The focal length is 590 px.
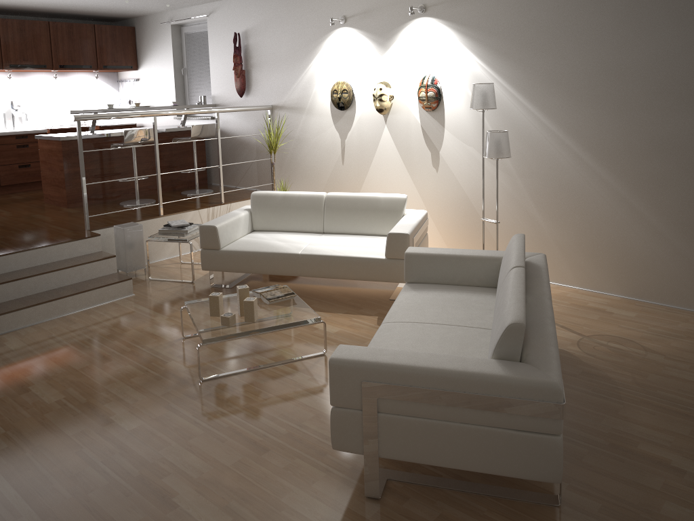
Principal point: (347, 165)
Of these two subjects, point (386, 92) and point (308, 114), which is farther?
point (308, 114)

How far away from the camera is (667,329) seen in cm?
395

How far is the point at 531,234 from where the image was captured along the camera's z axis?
500cm

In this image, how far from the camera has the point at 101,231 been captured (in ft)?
18.1

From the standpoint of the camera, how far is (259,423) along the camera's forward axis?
9.77ft

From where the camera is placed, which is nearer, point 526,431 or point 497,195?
point 526,431

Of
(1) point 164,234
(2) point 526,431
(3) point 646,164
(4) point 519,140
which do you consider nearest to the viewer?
(2) point 526,431

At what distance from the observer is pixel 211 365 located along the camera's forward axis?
363 centimetres

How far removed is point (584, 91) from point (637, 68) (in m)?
0.41

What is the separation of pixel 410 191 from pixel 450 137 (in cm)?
71

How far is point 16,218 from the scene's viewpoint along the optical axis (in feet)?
19.8

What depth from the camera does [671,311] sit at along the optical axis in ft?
14.0

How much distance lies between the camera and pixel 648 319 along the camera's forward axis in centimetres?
413

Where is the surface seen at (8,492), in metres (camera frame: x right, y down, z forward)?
(-1.43, 1.38, 2.51)

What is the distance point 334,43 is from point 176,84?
121 inches

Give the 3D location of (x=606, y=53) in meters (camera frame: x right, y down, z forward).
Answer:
(1.94, -0.83, 4.44)

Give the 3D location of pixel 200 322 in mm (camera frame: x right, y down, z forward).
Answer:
(-906, 969, 3665)

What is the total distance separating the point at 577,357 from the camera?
3.58 m

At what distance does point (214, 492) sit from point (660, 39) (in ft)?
13.0

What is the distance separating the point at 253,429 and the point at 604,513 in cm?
159

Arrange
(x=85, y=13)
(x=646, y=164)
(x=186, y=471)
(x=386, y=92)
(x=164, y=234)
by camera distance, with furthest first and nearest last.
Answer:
(x=85, y=13) → (x=386, y=92) → (x=164, y=234) → (x=646, y=164) → (x=186, y=471)

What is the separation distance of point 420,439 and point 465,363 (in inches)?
13.6

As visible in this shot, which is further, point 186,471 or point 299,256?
point 299,256
